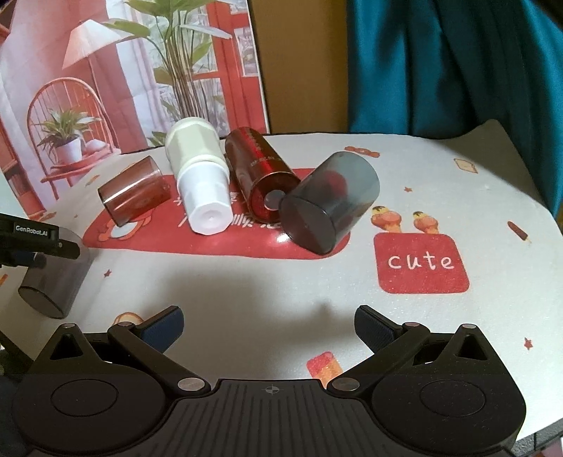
Along the camera's viewing axis, pixel <406, 64> is 13 in out.
In this image, the depth of pixel <379, 52> is roughly 13 in.
Ranking pixel <111, 245> and pixel <238, 320> by depth, the farther comes out as pixel <111, 245>.
Pixel <200, 182> lies at roughly 11 in from the camera.
Between pixel <199, 29> and pixel <474, 104>, the object deeper in the scene is pixel <199, 29>.
